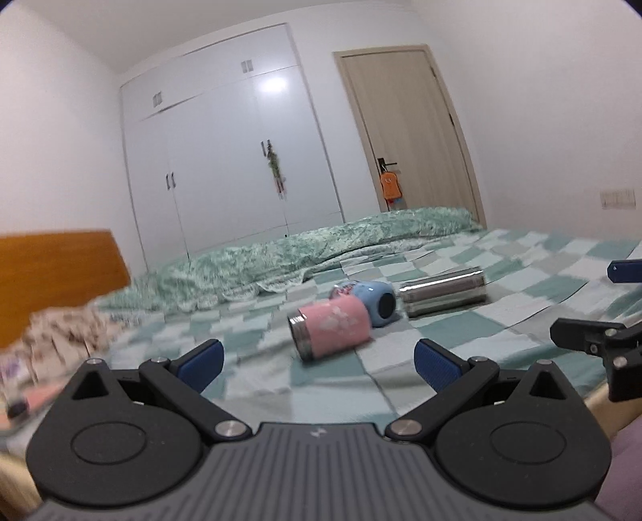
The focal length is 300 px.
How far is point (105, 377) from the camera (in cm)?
7.0
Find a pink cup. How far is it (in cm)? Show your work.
Position in the image: (324, 328)
Endpoints: (293, 338), (368, 313)
Apparent size = sqrt((368 - 293)^2 + (338 - 313)^2) = 79 px
Physical size: about 12.0 cm
Distance = focal length * physical size / apparent size = 300 * 12.0 / 79 = 45.6 cm
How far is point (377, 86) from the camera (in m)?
2.229
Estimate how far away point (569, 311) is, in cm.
30.4
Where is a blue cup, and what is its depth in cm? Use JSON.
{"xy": [377, 295], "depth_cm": 51.2}
